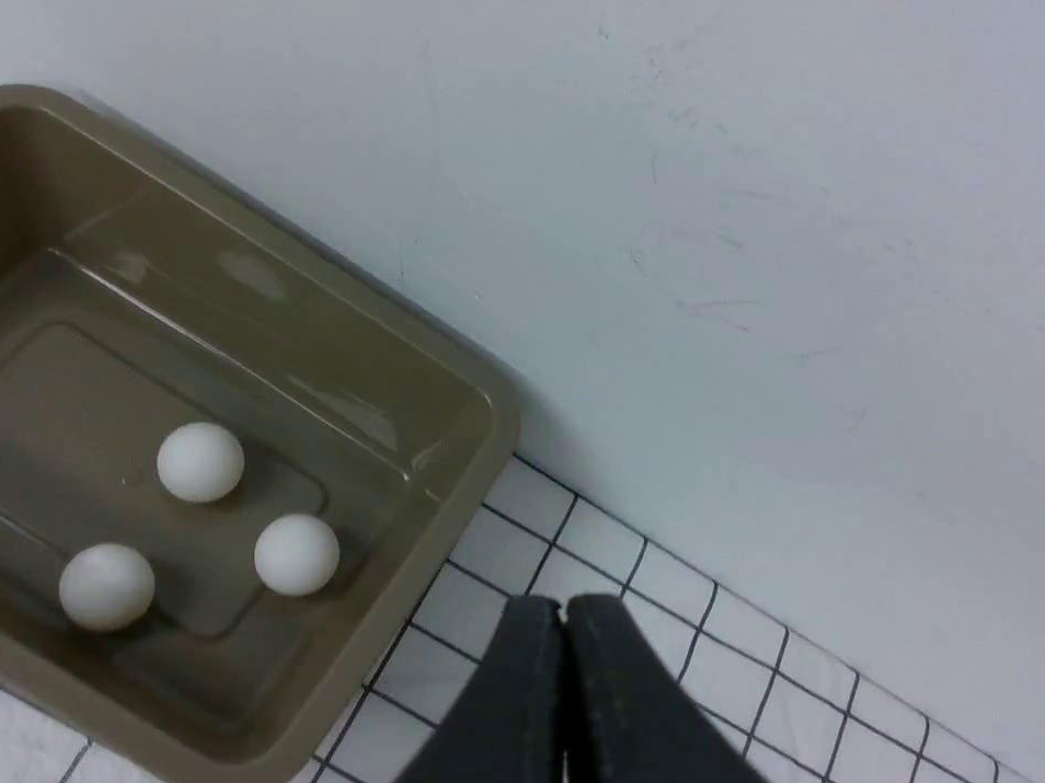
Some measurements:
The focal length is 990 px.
2.1 centimeters of clearance, enough for the table tennis ball at column 201, row 450?

No.

I'd like the distance from the camera to the table tennis ball at column 201, row 450.

47.4 centimeters.

